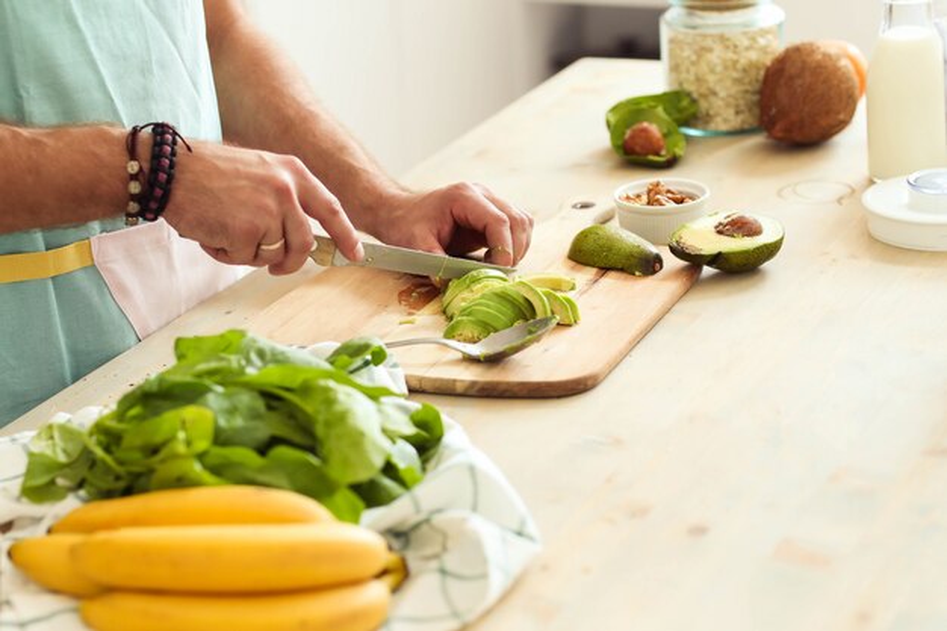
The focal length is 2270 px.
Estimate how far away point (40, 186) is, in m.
1.63
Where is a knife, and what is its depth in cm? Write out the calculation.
Location: (400, 261)
Endpoints: (312, 251), (513, 271)
Size in the image = √((513 - 312)² + (271 - 251)²) = 202 px
Physical size ≈ 15.5 cm
Depth = focal length × physical size / size in the image = 2270 × 15.5 / 202 = 174.2 cm
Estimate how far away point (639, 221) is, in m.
1.84
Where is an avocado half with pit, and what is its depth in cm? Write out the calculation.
Location: (728, 241)
Endpoints: (667, 244), (782, 236)
Size in the image = √((782 - 667)² + (244 - 236)²) = 115 px
Physical size ≈ 8.9 cm
Depth = focal length × physical size / size in the image = 2270 × 8.9 / 115 = 175.7 cm
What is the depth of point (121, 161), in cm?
163.6
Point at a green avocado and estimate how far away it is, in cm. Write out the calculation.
Location: (504, 303)
Endpoints: (444, 310), (574, 288)
Size in the image = √((574 - 444)² + (310 - 288)²) = 132 px
Physical size ≈ 9.7 cm
Depth = focal length × physical size / size in the image = 2270 × 9.7 / 132 = 166.8 cm
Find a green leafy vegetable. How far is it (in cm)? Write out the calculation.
Location: (248, 430)
Endpoints: (31, 442), (439, 418)
Size in the image = √((439 - 31)² + (442 - 418)²) = 409 px
Physical size ≈ 24.6 cm
Depth = focal length × physical size / size in the image = 2270 × 24.6 / 409 = 136.5 cm
